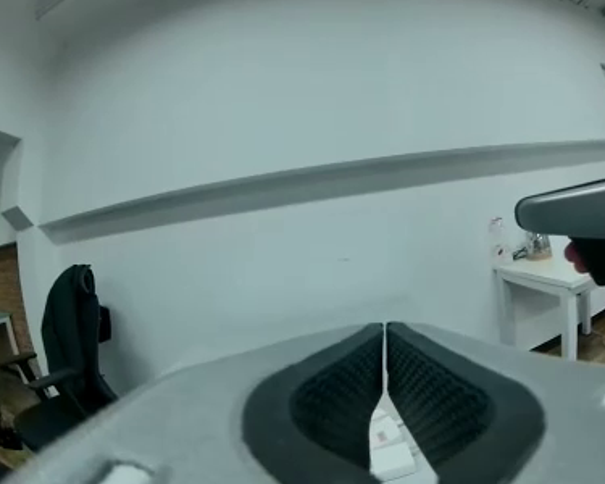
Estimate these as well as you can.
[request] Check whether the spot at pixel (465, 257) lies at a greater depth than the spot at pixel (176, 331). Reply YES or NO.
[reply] NO.
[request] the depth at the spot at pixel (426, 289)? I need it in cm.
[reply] 125.5 cm.
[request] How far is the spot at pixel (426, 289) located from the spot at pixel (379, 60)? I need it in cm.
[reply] 137.9 cm.
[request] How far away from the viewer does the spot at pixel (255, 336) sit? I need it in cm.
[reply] 115.6 cm.
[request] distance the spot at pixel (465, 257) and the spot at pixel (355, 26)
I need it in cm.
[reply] 159.1 cm.
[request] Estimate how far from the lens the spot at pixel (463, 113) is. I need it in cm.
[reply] 103.1 cm.
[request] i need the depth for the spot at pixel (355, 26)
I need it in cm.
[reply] 113.9 cm.
